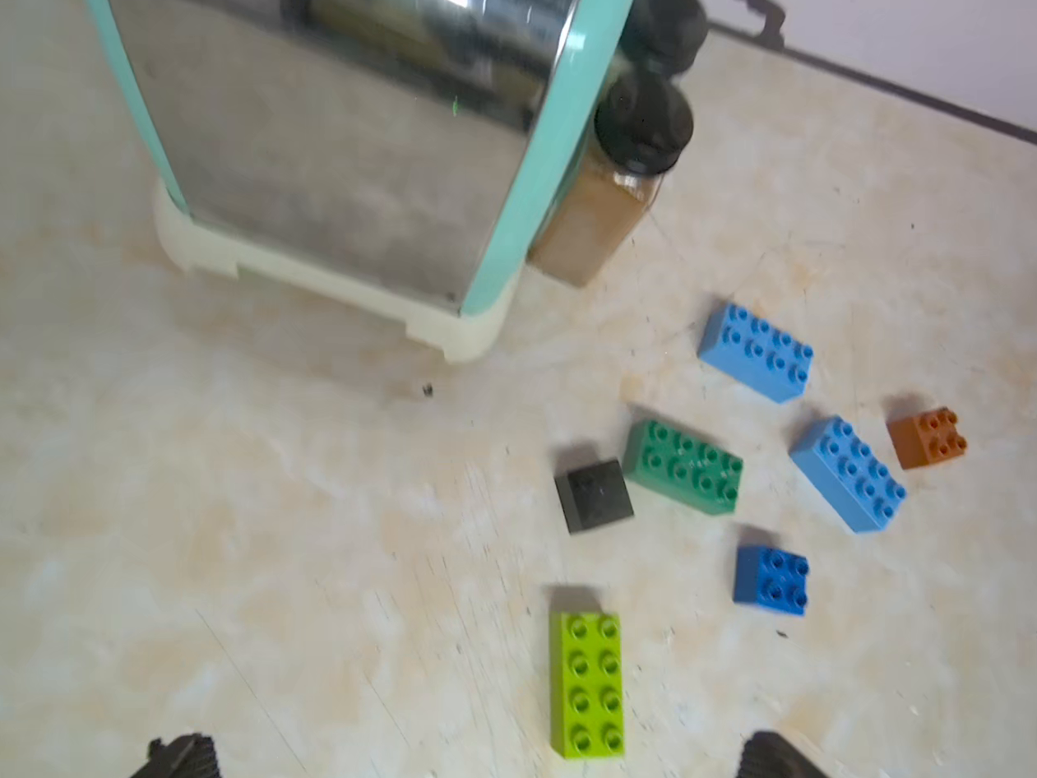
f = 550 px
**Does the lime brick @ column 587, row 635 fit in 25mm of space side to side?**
No.

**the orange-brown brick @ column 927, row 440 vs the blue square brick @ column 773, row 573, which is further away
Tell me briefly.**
The orange-brown brick.

